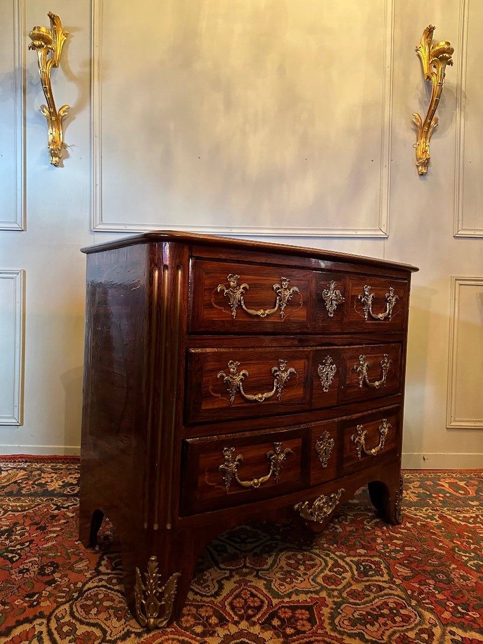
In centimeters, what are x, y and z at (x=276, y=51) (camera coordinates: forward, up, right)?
(193, 135, 17)

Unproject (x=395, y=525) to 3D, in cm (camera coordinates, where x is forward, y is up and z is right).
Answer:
(149, -78, 59)

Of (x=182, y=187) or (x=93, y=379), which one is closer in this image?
(x=93, y=379)

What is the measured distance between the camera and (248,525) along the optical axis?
1473 mm

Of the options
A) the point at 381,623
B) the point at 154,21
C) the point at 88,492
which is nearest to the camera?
the point at 381,623

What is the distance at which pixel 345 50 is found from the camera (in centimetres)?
196

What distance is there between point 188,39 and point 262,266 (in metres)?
1.53

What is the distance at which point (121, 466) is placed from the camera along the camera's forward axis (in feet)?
3.43

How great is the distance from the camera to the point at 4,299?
6.45ft

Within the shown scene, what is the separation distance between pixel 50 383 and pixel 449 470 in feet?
6.97

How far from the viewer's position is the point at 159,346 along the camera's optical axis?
0.93 meters

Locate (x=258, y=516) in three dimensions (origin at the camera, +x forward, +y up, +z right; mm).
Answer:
(1096, -547, 48)

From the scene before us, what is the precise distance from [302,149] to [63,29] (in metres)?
1.30

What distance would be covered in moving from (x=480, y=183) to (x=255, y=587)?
2.12 meters

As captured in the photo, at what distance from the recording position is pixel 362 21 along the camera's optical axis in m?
1.95

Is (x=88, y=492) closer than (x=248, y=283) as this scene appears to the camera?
No

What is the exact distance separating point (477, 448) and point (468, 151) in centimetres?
157

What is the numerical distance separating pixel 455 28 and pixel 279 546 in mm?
2554

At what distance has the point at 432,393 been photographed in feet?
6.80

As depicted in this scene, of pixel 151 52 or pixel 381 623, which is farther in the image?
pixel 151 52

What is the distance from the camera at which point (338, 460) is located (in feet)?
4.15

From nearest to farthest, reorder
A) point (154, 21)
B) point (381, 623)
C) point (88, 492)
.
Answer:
point (381, 623) < point (88, 492) < point (154, 21)

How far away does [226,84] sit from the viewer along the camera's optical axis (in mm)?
1931
